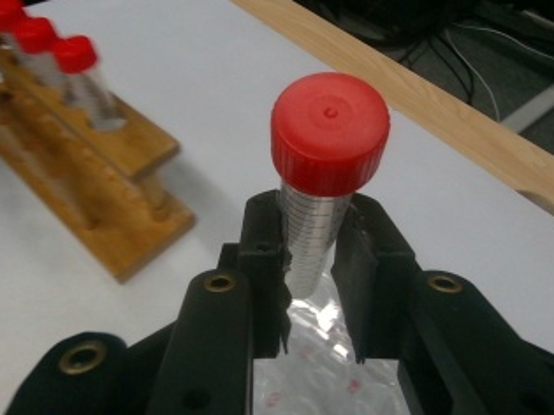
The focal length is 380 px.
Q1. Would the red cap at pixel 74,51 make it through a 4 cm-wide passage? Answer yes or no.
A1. yes

